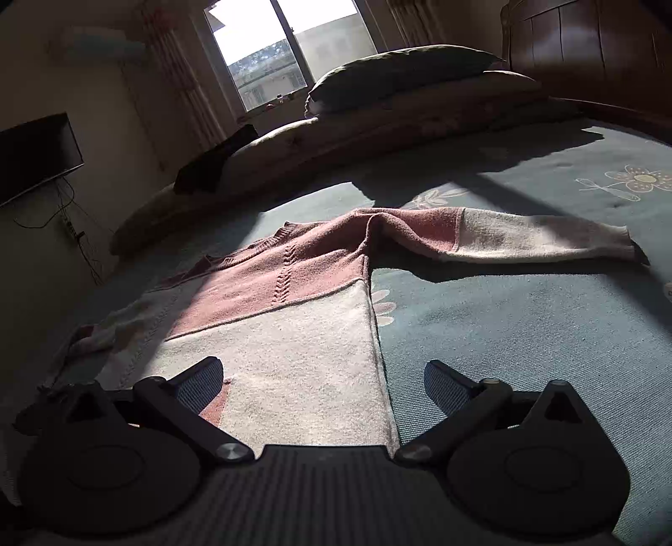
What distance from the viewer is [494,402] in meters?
0.075

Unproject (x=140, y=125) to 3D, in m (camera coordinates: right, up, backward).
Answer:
(-1.564, 1.372, -2.035)

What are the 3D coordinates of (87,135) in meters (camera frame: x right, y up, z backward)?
(-1.658, 1.070, -1.506)

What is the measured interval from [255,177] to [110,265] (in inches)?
52.19

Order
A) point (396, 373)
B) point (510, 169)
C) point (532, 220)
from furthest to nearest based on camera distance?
point (510, 169), point (532, 220), point (396, 373)

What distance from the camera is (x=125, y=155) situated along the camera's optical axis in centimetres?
187.9

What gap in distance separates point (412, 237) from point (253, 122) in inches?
101.03

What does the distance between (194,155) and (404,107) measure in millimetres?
2205

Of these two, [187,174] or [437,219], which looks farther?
[187,174]

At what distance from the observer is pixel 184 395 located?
9.7 cm

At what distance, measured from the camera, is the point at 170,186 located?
111.4cm

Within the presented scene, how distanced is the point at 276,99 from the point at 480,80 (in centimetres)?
196.8

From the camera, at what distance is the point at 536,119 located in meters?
0.745

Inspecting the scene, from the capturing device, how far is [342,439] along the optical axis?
7.66 inches

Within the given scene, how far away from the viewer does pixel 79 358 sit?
0.501 metres

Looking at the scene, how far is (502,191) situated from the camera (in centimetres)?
42.4

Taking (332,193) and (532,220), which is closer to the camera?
(532,220)

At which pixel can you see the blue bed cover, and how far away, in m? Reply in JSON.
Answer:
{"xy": [525, 336], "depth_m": 0.207}
